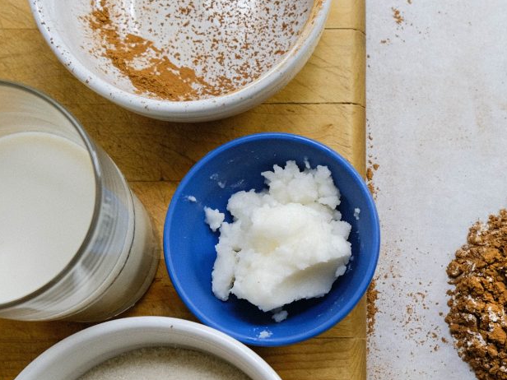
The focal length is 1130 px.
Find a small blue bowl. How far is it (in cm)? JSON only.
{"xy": [203, 240], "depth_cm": 50.7}
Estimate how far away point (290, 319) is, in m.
0.503
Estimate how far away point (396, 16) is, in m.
0.552
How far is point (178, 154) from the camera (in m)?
0.516
